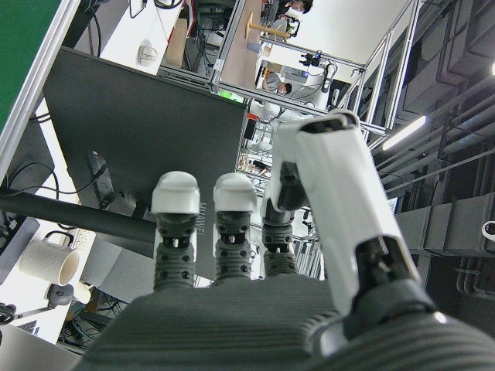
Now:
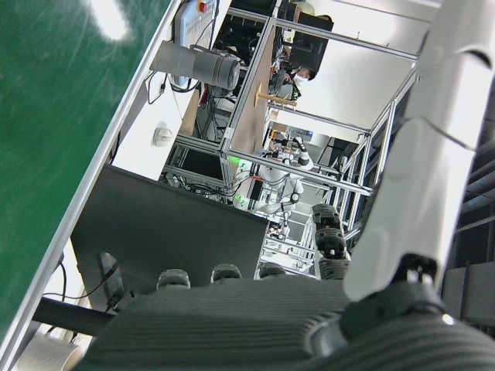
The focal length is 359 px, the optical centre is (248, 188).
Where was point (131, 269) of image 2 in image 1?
[119, 168]
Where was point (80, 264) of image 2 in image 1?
[69, 167]
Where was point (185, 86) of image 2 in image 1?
[169, 3]
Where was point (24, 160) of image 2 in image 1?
out of view
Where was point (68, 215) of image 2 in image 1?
[44, 56]
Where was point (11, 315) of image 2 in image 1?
out of view
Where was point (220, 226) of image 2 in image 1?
[201, 114]
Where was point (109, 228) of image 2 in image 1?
[94, 124]
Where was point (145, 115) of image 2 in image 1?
[127, 29]
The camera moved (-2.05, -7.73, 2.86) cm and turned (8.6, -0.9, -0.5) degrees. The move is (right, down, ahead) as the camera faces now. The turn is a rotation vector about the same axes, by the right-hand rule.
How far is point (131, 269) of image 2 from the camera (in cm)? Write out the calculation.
Match in image 1: (119, 168)
Lens distortion: small
Corrected for the turn = (119, 168) rotated by (-8.6, 0.9, 0.5) degrees = (125, 221)
Disparity in y = 221 - 269 = -48 px
Pixels from centre = 221 - 188 = 33 px
Depth = (focal length * move down - pixels from centre * move ahead) / disparity = (359 * (-7.73) - 33 * 2.86) / (-48) = (-2775.07 - 94.38) / (-48) = -2869.45 / (-48) = 59.8 cm
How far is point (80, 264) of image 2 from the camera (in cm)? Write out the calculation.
Match in image 1: (69, 167)
Lens distortion: small
Corrected for the turn = (69, 167) rotated by (-8.6, 0.9, 0.5) degrees = (76, 219)
Disparity in y = 219 - 264 = -45 px
Pixels from centre = 219 - 188 = 31 px
Depth = (focal length * move down - pixels from centre * move ahead) / disparity = (359 * (-7.73) - 31 * 2.86) / (-45) = (-2775.07 - 88.66) / (-45) = -2863.73 / (-45) = 63.6 cm
